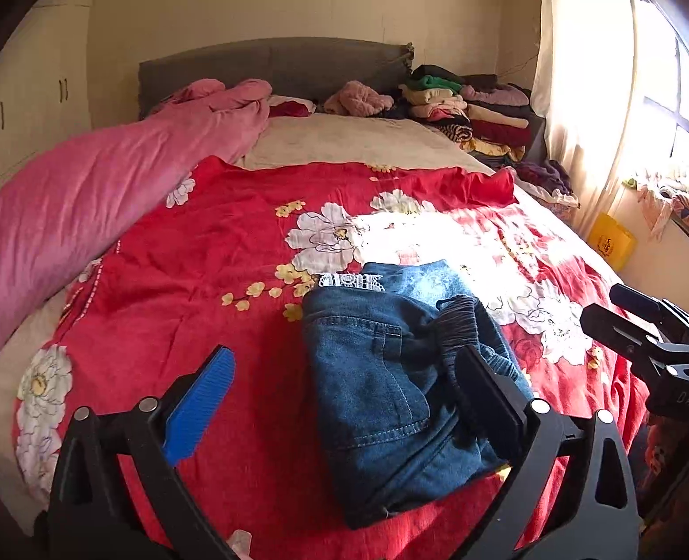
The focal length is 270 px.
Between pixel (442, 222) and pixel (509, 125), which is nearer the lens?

Pixel (442, 222).

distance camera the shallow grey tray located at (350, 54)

No shallow grey tray in view, so I can't say.

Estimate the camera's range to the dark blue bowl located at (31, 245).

I can't spot any dark blue bowl.

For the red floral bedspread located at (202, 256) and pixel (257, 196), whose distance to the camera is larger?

Pixel (257, 196).

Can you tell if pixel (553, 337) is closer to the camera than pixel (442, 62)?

Yes.

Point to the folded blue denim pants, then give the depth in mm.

(387, 390), 170 millimeters

